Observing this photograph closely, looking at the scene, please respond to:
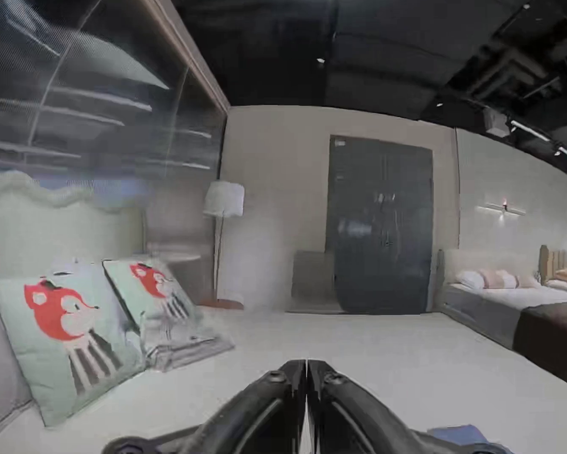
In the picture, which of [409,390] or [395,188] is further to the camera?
[395,188]

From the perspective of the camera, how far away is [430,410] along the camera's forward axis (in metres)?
0.403

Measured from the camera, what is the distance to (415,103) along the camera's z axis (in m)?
2.551

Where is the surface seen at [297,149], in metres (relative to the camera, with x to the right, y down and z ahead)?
(0.165, -0.991, 3.002)

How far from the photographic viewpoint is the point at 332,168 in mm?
2950

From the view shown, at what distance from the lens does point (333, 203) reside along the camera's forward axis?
291.8 centimetres

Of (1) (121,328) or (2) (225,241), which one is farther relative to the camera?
(2) (225,241)

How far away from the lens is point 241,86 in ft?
10.420

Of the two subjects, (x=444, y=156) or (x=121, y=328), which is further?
(x=444, y=156)

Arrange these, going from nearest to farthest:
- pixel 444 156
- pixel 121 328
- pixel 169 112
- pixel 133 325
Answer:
pixel 121 328 → pixel 133 325 → pixel 169 112 → pixel 444 156

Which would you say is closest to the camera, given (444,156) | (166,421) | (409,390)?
(166,421)

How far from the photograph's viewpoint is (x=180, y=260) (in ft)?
6.850

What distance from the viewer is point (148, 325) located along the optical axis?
753mm

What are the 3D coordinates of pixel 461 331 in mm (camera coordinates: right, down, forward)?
(897, 511, 913)

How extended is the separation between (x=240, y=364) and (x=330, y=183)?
2546mm

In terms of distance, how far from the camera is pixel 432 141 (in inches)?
112.45

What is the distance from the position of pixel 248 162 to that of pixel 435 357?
2883 millimetres

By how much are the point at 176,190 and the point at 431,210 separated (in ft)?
9.837

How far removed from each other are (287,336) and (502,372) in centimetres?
88.1

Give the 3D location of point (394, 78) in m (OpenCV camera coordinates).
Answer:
(1.161, -1.703, 2.197)

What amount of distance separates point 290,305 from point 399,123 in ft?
9.225

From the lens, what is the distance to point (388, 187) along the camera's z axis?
287.5 centimetres

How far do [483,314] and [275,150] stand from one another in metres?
3.029
